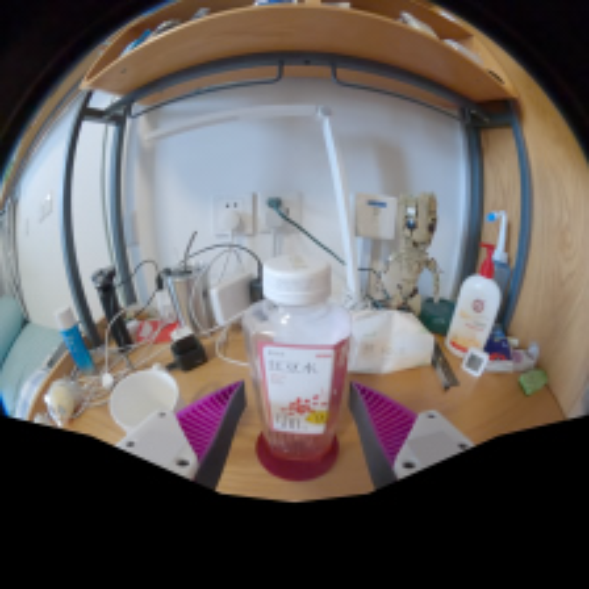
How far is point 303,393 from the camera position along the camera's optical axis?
0.364 ft

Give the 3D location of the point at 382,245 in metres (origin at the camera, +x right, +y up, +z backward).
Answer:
(0.146, 0.080, -0.362)

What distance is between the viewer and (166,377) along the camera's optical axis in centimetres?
15.1

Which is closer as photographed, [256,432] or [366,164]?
[256,432]

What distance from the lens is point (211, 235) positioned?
357 millimetres

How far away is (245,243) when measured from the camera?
1.190ft

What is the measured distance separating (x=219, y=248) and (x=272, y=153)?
0.177 meters

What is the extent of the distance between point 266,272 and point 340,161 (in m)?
0.241

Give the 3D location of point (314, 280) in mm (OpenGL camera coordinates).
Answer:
(8, 6, -94)

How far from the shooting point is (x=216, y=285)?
0.288m

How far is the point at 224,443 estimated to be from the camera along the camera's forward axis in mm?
92

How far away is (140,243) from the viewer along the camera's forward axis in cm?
35.6

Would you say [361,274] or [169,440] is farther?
[361,274]

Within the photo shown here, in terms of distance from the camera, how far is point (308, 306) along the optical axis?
0.098 meters

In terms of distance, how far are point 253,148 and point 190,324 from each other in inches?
11.15

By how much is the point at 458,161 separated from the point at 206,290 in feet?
1.654

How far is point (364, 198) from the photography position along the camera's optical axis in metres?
0.310

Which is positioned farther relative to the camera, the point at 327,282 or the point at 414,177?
the point at 414,177

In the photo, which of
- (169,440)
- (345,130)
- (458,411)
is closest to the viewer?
(169,440)

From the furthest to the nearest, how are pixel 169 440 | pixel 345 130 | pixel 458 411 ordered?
pixel 345 130 > pixel 458 411 > pixel 169 440

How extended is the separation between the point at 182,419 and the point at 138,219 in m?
0.397

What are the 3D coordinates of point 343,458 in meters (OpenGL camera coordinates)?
(0.040, -0.138, -0.152)

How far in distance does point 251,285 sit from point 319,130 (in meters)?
0.267
